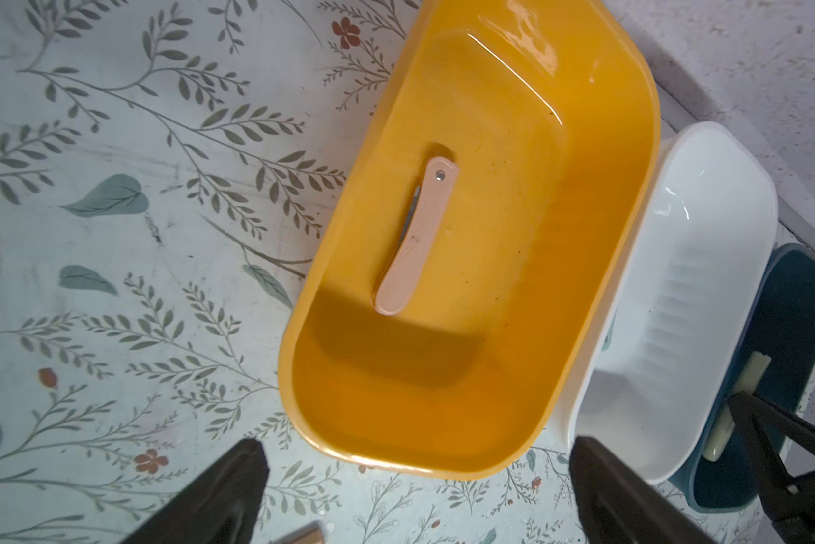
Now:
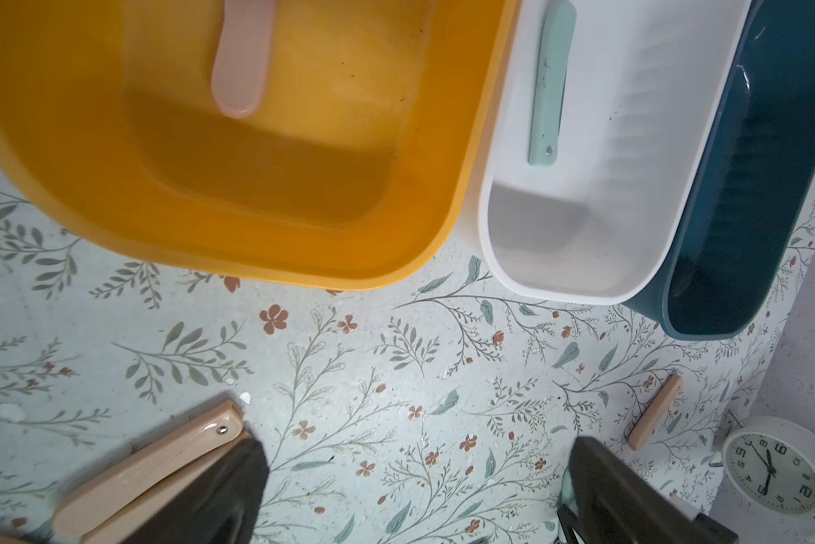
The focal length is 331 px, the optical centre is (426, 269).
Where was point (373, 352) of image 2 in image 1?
[436, 492]
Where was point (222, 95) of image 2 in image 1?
[382, 303]
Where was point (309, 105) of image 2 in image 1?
[433, 302]
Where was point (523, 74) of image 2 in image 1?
hidden
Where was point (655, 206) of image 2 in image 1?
[685, 397]
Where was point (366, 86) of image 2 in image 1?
[475, 289]
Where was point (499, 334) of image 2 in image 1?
[538, 479]
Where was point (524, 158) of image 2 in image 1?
hidden
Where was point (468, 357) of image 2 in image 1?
[510, 499]
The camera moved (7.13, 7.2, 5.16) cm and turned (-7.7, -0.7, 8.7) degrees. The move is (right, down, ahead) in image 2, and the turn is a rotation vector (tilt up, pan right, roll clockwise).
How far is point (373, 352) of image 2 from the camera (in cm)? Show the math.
Same point in image 1: (436, 492)
Lens distortion: small, but non-square pixels can throw off triangulation
Depth by eye ≈ 23.2 cm
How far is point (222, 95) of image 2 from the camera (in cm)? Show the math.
Same point in image 1: (382, 303)
Lens distortion: small, but non-square pixels can throw off triangulation
Depth by eye ≈ 15.5 cm
